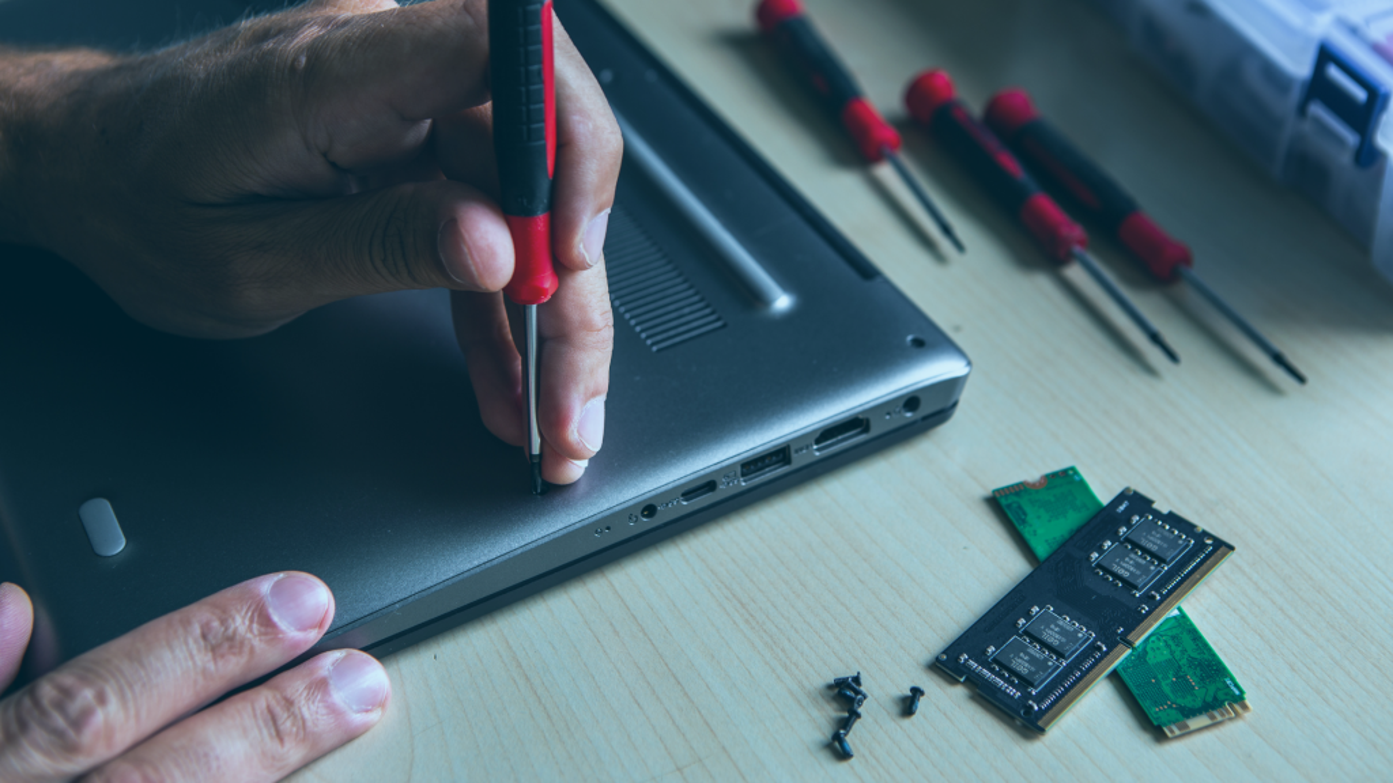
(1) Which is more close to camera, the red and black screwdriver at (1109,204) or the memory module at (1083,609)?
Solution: memory module
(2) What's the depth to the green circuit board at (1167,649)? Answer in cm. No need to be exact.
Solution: 30
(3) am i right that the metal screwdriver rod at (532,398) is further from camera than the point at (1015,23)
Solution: no
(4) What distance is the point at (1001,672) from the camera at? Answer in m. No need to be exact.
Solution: 0.29
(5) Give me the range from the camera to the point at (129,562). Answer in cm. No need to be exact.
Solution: 28
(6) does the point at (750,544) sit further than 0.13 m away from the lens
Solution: yes
